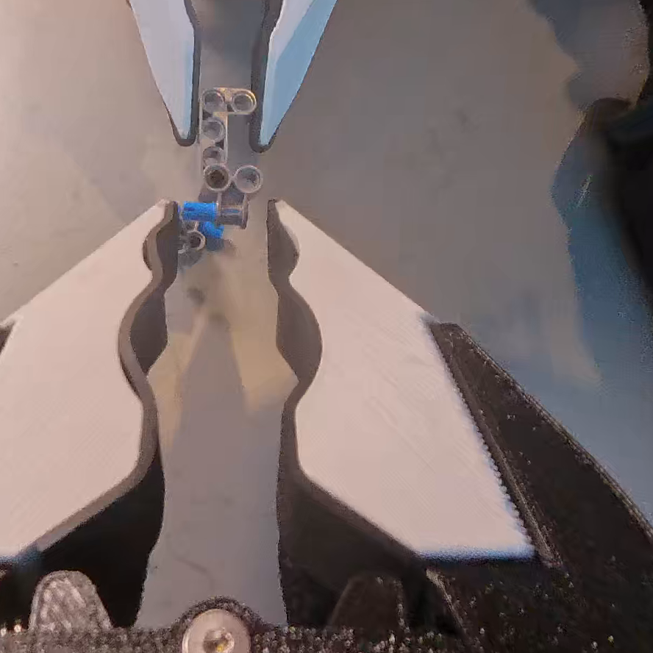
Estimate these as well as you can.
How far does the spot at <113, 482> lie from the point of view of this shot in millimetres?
around 69 mm
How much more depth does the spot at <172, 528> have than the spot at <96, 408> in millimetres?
around 86 mm
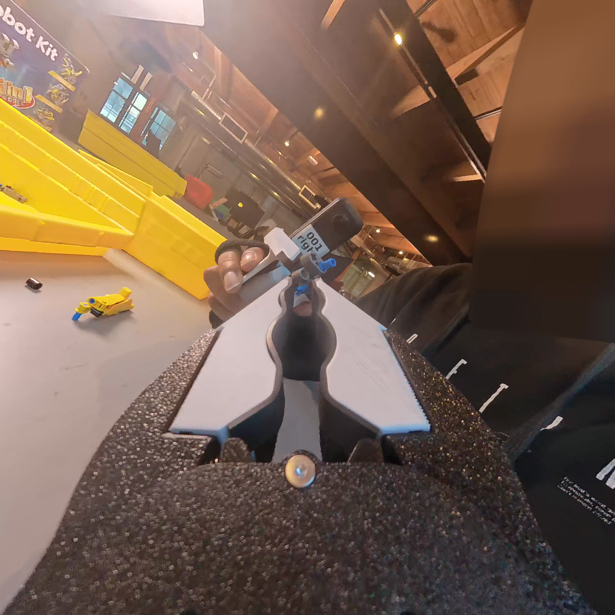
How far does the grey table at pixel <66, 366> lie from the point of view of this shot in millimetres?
around 189 mm
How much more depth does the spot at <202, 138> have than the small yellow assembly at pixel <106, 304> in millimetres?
around 4565 mm
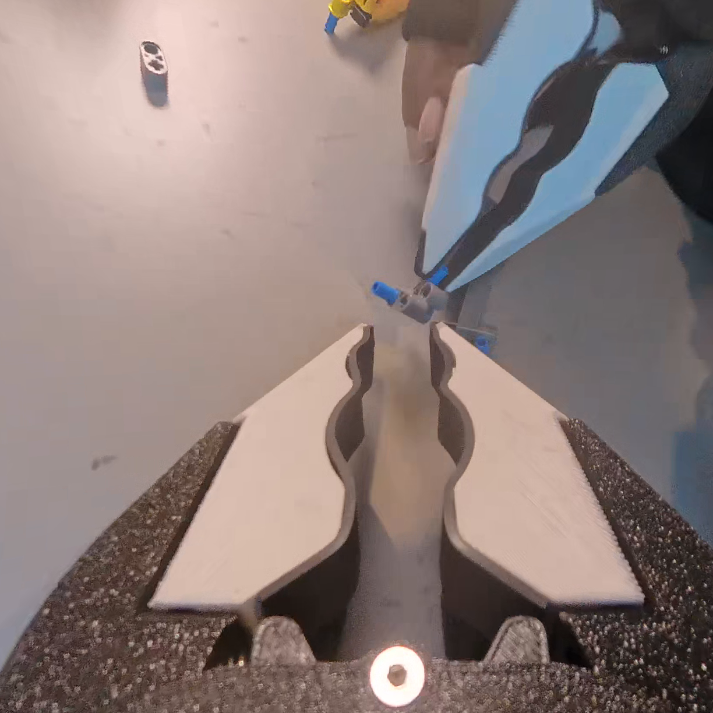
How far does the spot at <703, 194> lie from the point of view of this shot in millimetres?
around 295 mm
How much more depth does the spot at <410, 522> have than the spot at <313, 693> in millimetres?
around 108 mm
